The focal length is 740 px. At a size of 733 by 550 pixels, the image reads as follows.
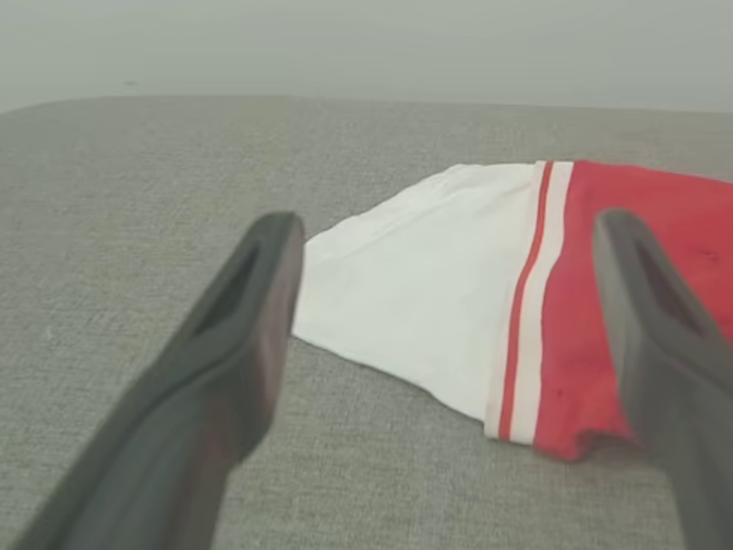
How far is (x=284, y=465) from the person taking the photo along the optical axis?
0.814 ft

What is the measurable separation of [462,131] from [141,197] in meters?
0.184

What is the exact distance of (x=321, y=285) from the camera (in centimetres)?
30.7

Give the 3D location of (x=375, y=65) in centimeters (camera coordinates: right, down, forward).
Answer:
(0.7, -19.0, 65.2)

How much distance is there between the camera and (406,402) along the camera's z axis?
0.262 meters

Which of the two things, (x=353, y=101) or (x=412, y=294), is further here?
(x=353, y=101)

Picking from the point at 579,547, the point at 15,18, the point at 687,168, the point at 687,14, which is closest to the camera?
the point at 579,547

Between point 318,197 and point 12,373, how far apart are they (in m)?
0.153

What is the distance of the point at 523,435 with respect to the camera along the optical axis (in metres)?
0.242

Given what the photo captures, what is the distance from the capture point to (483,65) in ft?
2.061

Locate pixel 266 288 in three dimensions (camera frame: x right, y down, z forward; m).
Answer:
(-0.012, 0.001, 0.092)

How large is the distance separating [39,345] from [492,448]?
0.180 m

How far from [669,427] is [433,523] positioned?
162 millimetres

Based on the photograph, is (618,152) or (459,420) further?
(618,152)

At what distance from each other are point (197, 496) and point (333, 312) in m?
0.217

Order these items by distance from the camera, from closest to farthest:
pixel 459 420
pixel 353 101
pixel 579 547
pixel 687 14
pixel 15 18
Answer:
pixel 579 547 → pixel 459 420 → pixel 353 101 → pixel 687 14 → pixel 15 18

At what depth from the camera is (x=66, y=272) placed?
0.344 meters

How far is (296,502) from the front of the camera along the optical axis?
237 millimetres

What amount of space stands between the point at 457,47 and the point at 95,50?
346 mm

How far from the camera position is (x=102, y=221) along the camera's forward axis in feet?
1.237

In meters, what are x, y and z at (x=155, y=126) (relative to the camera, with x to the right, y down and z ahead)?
(-0.131, -0.094, 0.470)

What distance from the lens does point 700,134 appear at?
1.363 ft

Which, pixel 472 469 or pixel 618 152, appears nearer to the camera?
pixel 472 469
